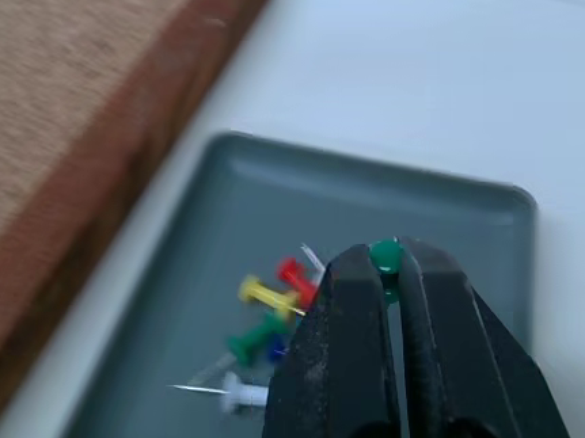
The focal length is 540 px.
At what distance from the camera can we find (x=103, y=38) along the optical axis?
17.6 centimetres

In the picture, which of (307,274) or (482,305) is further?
(307,274)

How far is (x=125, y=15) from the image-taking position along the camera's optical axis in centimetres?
18.3

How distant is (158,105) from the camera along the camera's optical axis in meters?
0.156

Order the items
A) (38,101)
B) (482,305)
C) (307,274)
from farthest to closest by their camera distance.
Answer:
(38,101) → (307,274) → (482,305)

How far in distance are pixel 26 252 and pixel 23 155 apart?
0.110ft

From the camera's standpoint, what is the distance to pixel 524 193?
0.472 feet

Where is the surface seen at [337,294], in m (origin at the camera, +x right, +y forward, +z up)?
(0.006, 0.075, -0.011)

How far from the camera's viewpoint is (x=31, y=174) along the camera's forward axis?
0.146 m

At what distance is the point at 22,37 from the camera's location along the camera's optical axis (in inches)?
7.00

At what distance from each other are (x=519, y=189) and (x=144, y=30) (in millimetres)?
129

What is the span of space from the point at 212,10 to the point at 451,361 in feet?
0.504

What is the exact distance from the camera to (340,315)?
71 millimetres

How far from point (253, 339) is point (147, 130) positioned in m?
0.066

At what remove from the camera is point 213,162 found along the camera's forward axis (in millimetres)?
153

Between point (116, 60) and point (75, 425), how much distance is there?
0.108 meters

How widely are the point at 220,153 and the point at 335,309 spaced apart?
3.60 inches

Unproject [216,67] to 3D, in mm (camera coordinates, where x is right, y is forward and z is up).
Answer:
(-24, 174, 49)

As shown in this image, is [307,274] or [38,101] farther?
[38,101]

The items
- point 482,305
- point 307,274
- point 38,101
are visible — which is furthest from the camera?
point 38,101

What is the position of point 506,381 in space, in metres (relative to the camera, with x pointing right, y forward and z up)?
(0.025, 0.062, -0.019)

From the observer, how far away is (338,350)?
6.6 cm
